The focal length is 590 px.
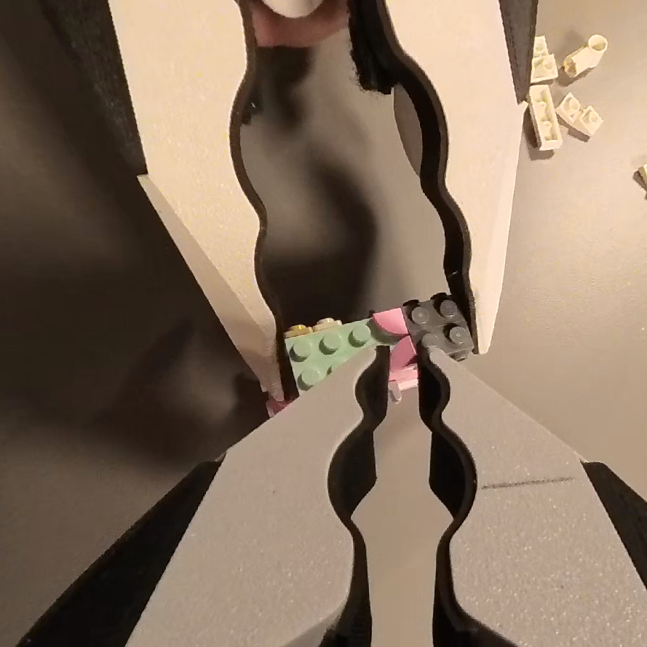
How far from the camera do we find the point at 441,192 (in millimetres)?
143

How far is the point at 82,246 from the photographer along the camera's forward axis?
0.669ft

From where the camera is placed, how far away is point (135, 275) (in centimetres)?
20.0

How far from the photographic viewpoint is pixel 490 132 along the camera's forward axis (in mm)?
141

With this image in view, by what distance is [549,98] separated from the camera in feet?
0.71

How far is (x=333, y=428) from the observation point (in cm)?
10.3

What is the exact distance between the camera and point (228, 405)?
0.609ft
